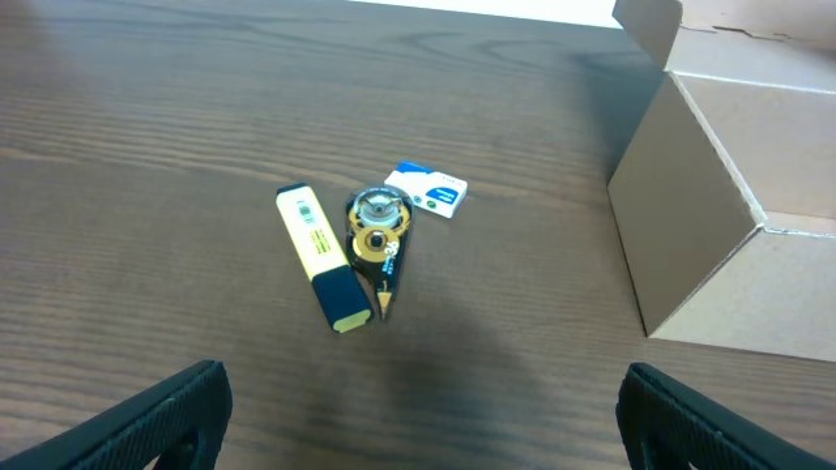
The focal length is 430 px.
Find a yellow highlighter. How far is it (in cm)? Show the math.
Pixel: (344, 300)
Opposite edges: (303, 264), (339, 248)
Apparent size = √((339 − 303)² + (264 − 248)²) = 39 px
Physical size ≈ 2.3 cm
Depth = focal length × physical size / apparent size = 430 × 2.3 / 39 = 25.4 cm
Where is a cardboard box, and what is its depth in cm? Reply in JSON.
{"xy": [724, 182], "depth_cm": 20.0}
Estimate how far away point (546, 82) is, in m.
0.443
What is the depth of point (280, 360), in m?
0.225
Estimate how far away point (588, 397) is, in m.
0.224
